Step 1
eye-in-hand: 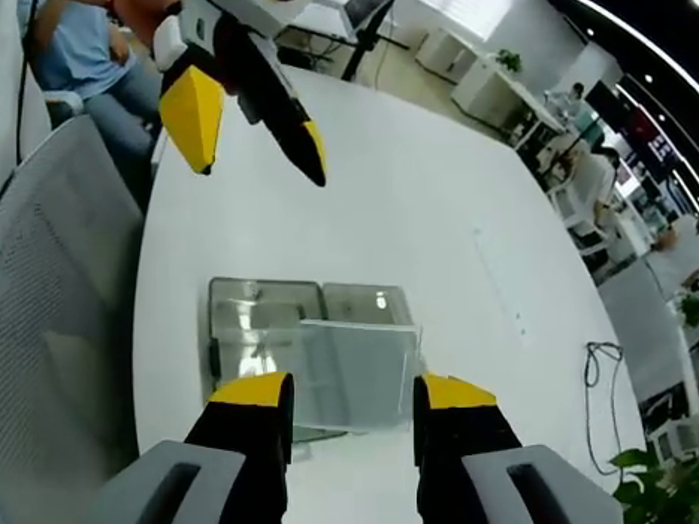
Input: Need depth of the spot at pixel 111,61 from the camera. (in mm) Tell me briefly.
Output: Roughly 634 millimetres from the viewpoint.
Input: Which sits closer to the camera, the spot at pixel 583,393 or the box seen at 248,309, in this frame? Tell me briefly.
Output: The box seen at 248,309 is closest.
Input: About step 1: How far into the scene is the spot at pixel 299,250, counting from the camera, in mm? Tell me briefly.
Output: Close to 404 millimetres.
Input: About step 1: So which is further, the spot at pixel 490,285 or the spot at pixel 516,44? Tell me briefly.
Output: The spot at pixel 516,44, I'd say.
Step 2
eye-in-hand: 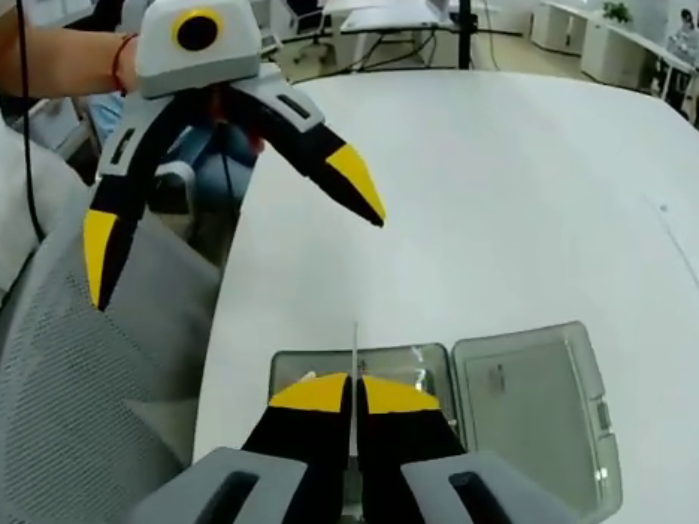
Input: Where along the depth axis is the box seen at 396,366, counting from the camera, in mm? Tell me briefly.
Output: Estimated at 209 millimetres.
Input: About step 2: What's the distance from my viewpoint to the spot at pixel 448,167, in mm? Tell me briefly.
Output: 374 millimetres.
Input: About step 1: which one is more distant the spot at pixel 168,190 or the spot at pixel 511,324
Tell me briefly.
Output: That would be the spot at pixel 511,324.
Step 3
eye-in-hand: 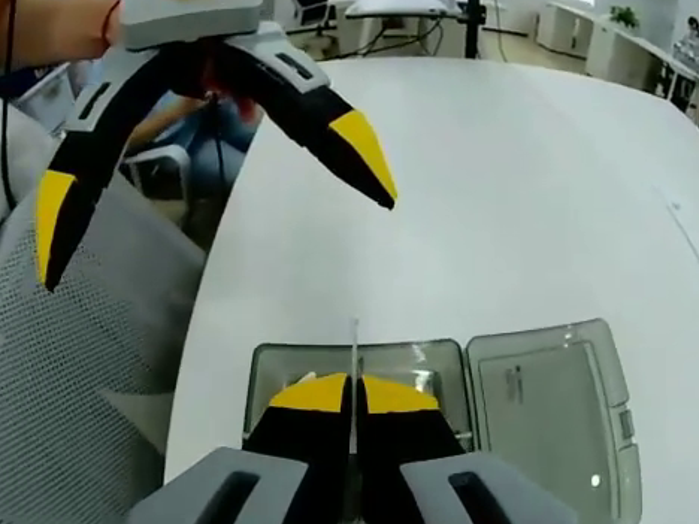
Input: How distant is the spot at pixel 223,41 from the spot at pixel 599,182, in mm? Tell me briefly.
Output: 417 millimetres
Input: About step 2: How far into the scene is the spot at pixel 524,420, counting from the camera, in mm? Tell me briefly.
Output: Close to 170 millimetres.
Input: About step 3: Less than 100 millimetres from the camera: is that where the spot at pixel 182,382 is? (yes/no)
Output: No
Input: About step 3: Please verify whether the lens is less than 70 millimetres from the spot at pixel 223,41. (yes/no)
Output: No
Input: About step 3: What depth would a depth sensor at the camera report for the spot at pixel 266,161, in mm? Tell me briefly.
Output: About 359 millimetres.
